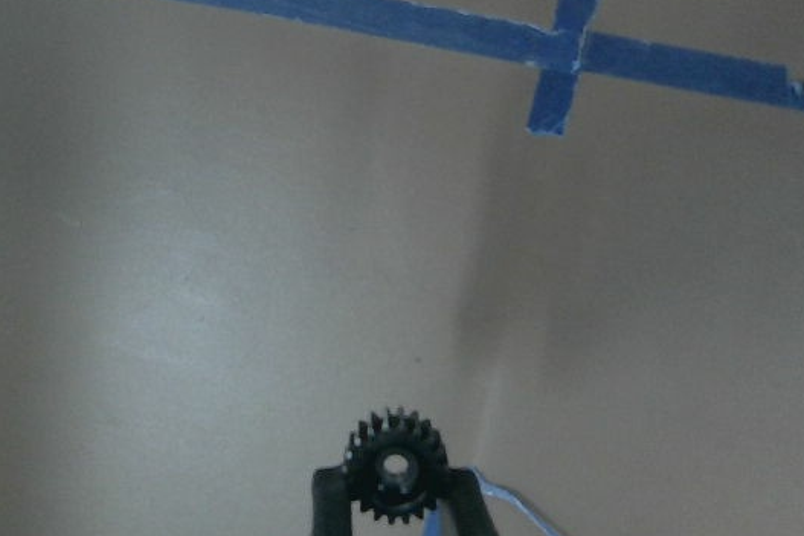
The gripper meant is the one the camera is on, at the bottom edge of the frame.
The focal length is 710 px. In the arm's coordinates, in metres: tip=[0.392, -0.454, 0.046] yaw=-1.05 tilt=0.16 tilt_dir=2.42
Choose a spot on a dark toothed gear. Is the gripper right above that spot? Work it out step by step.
Dark toothed gear: pixel (397, 472)
Going straight down, the gripper lands at: (393, 513)
Error right in the image ≈ 0.000 m
Error up in the image ≈ 0.006 m
Image right, in the arm's axes = (cos(yaw), sin(yaw)) = (cos(-1.05), sin(-1.05)) = (0.498, -0.867)
Image up, in the arm's axes = (-sin(yaw), cos(yaw)) = (0.867, 0.498)
Move = error right × image right + error up × image up = 0.000 × (0.498, -0.867) + 0.006 × (0.867, 0.498) = (0.005, 0.003) m
New position = tip + move = (0.392, -0.454) + (0.005, 0.003) = (0.397, -0.451) m
Length of the move = √(0.005² + 0.003²) = 0.006 m
Lined up (within 0.02 m)? 0.006 < 0.02, so yes
